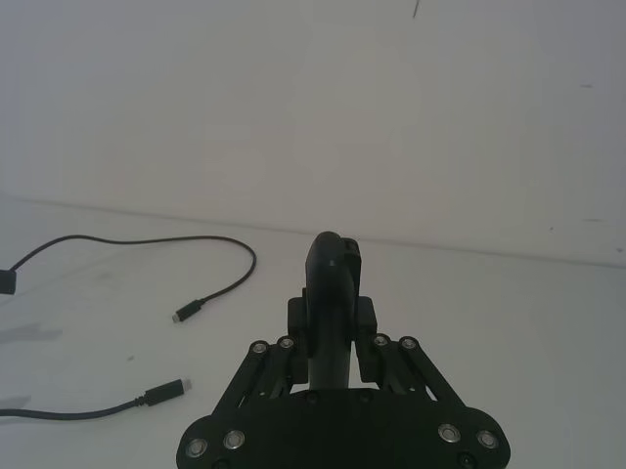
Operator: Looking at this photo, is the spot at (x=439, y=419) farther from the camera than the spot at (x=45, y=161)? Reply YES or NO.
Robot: NO
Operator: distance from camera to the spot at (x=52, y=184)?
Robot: 0.669 m
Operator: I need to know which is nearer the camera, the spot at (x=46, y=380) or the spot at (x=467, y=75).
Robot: the spot at (x=46, y=380)
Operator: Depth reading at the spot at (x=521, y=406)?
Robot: 0.356 m
